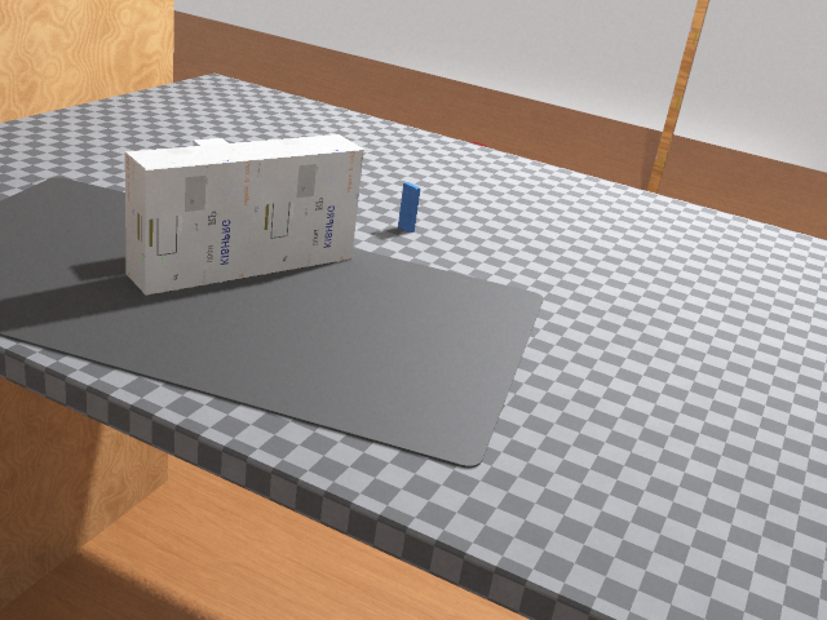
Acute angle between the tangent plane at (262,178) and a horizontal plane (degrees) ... 90
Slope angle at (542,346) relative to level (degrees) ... 0
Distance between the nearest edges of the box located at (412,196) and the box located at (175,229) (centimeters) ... 9.7
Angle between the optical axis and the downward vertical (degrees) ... 63
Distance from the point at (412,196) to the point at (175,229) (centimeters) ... 28.8
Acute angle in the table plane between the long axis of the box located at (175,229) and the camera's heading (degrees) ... 49
